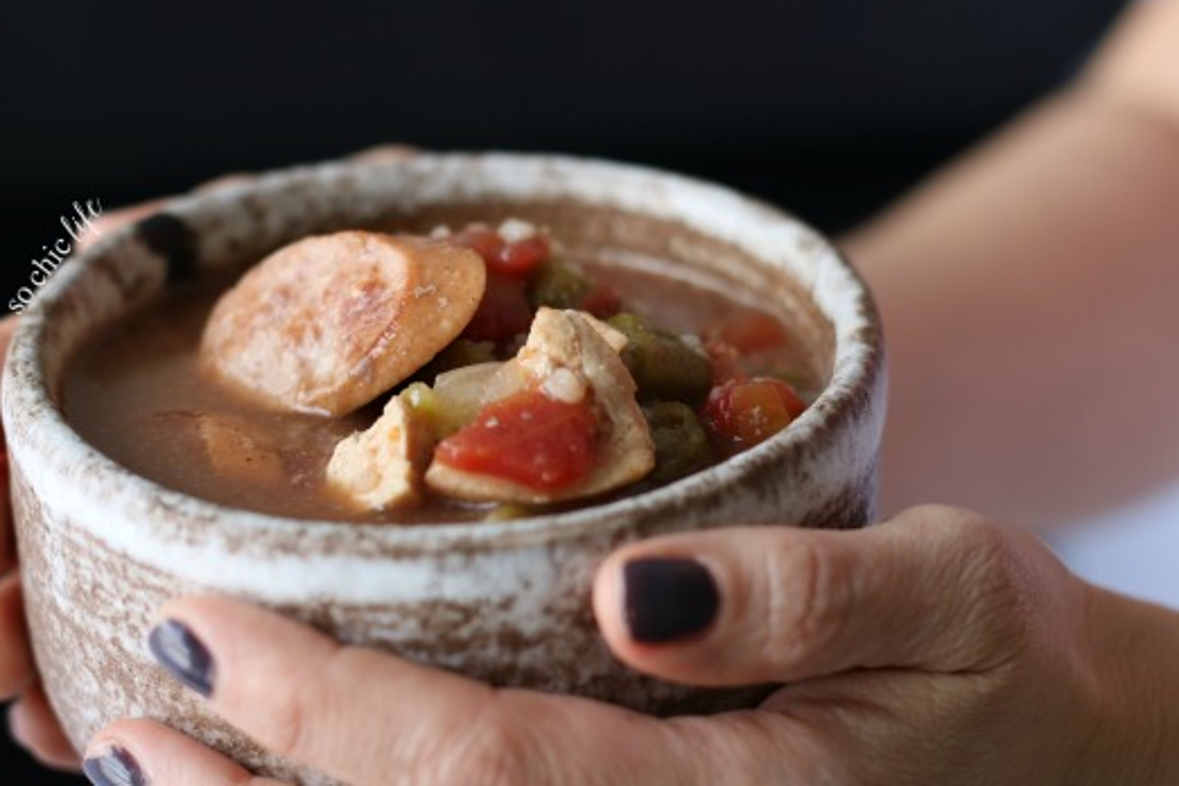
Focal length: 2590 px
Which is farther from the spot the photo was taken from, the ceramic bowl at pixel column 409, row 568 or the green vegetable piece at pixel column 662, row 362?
the green vegetable piece
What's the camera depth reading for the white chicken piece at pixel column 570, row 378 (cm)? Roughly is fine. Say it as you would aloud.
thirty-seven centimetres
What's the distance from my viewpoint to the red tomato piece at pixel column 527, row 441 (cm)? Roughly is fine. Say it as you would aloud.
thirty-six centimetres
